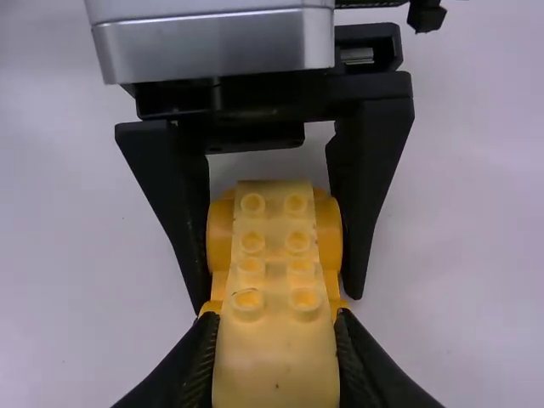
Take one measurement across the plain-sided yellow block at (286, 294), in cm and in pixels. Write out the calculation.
Actual size ≈ 4.3 cm
Edge pixels: (212, 294), (338, 294)
Size in the image = 338 - 212 = 126 px
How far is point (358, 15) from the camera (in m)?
0.275
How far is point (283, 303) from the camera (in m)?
0.094
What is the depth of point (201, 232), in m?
0.125
